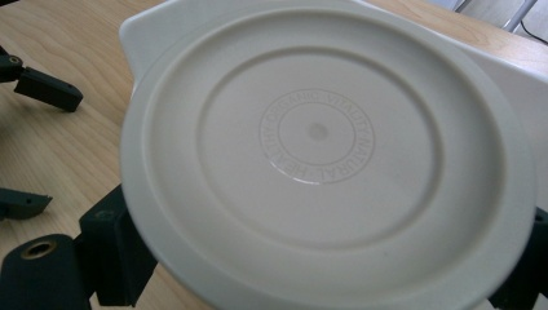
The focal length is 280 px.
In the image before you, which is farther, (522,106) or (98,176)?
(98,176)

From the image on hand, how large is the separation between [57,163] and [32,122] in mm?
55

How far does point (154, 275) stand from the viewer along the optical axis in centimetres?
16.6

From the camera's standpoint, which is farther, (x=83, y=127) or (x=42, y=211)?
(x=83, y=127)

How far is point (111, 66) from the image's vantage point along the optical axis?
272 mm

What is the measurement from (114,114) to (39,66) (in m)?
0.110

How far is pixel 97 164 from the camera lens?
8.20 inches

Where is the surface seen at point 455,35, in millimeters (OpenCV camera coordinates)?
(215, -142, 328)

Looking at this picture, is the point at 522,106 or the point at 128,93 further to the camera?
the point at 128,93

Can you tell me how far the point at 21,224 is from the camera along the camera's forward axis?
0.182m

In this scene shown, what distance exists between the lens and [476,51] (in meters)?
0.156

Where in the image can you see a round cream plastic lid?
(323, 149)

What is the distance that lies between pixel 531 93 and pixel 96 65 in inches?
13.35

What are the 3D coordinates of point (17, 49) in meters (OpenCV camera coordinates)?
(-0.260, -0.108, 0.284)

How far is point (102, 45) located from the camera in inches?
11.45

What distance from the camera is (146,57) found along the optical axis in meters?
0.175

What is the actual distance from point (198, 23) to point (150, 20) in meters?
0.037

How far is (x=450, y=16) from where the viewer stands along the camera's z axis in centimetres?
35.1
